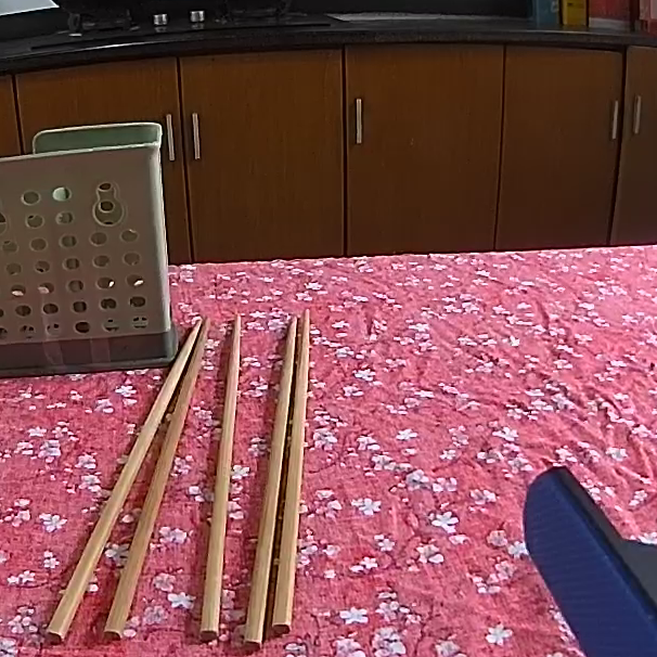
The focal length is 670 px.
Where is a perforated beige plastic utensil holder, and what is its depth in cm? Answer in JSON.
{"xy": [60, 231], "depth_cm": 38.1}
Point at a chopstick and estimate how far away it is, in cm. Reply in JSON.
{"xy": [150, 426], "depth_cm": 35.6}
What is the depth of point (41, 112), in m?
1.459
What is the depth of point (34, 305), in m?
0.401
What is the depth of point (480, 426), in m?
0.349
